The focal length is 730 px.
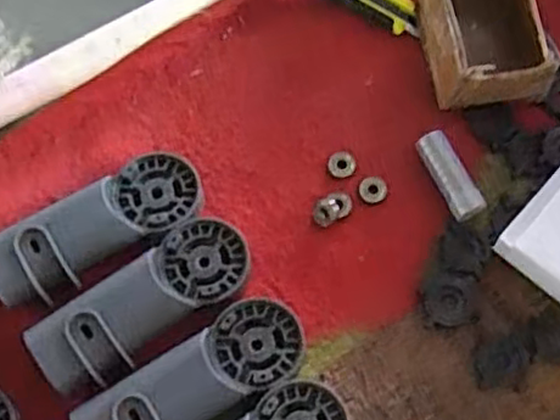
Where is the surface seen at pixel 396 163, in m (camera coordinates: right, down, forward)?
(0.094, -0.037, 0.584)

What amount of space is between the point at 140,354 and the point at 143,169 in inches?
5.79

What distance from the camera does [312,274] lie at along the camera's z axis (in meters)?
0.555

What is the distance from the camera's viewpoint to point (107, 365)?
0.507 meters

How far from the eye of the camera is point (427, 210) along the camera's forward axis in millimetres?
564

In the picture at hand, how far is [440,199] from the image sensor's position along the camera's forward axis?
1.855ft

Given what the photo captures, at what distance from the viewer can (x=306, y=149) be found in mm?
594

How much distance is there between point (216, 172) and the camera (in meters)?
0.599

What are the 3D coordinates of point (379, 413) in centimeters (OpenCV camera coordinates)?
(7.1, 14.5, 50.9)

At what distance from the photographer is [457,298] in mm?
531

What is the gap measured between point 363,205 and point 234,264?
0.377 feet

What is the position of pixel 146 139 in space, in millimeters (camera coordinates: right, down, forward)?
(-108, -57, 614)

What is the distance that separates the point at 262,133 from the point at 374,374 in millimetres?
216

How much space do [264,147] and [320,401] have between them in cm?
21.4

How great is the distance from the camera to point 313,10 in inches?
25.28

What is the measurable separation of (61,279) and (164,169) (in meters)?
0.113

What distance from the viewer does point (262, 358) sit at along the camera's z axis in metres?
0.512

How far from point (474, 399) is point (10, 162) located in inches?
16.21
